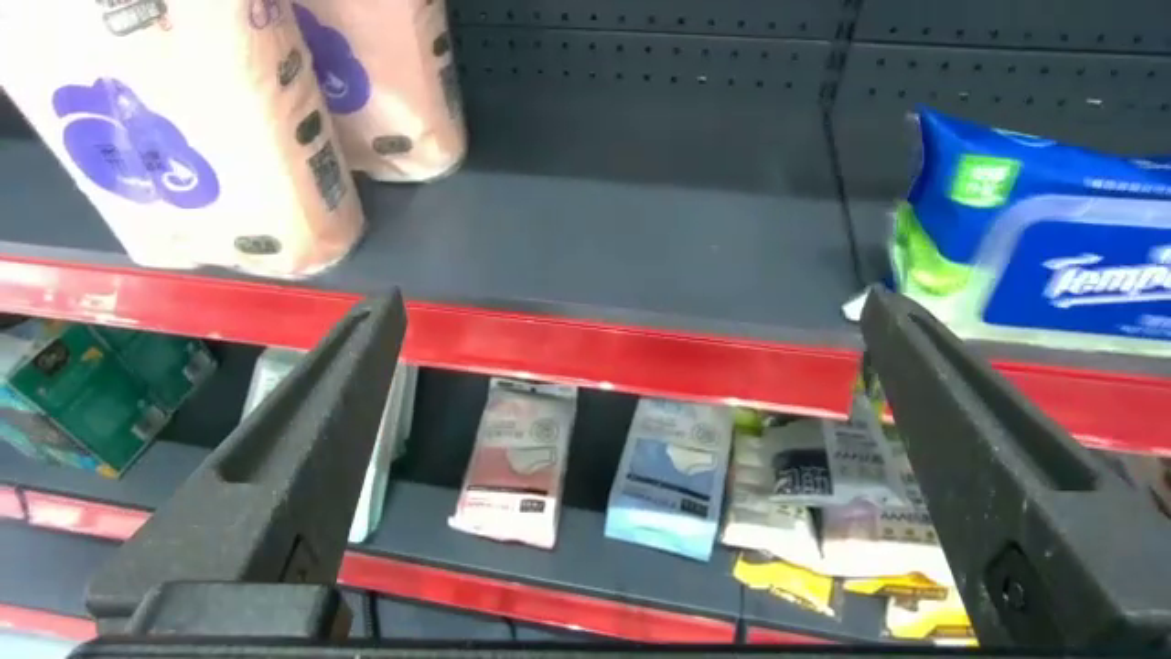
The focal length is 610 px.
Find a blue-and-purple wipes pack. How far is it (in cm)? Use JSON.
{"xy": [1052, 229], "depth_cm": 26.2}
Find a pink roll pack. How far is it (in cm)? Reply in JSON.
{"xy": [193, 138], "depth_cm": 29.0}
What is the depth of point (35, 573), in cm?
102.9
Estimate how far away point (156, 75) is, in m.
0.269
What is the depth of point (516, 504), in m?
0.676
